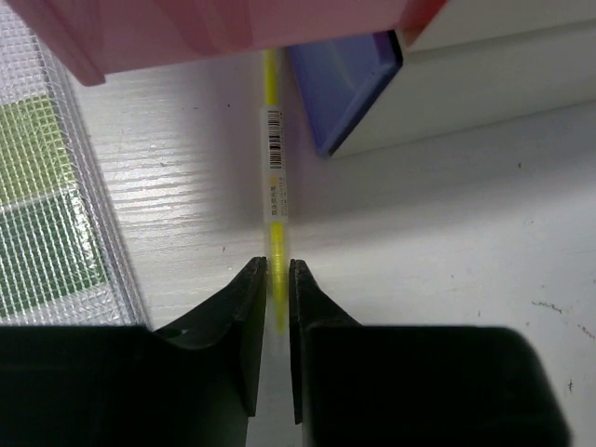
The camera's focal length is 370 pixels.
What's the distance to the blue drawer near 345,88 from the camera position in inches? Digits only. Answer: 4.2
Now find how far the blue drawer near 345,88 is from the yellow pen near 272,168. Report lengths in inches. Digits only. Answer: 2.1
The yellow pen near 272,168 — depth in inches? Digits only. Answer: 5.9
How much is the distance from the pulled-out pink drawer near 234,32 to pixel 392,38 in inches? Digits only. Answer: 1.5
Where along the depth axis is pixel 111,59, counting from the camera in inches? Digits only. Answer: 2.4
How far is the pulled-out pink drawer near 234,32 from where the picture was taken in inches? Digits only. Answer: 2.5
